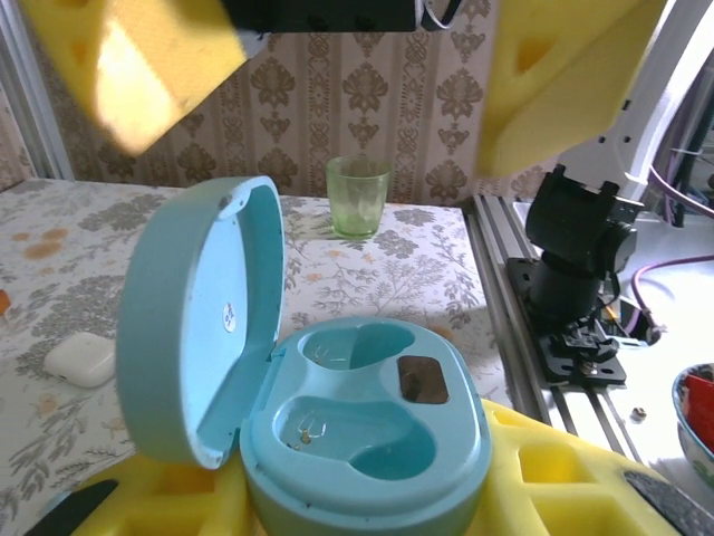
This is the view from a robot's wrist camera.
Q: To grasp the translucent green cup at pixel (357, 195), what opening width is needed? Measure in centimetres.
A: I'd say 7.4 cm.
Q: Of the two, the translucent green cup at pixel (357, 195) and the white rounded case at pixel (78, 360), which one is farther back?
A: I'd go with the translucent green cup.
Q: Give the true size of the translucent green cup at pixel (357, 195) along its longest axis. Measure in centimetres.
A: It's 11.1 cm long.
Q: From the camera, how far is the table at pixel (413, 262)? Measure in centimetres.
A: The depth is 53.8 cm.
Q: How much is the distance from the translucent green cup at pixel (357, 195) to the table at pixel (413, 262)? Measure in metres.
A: I get 0.108 m.
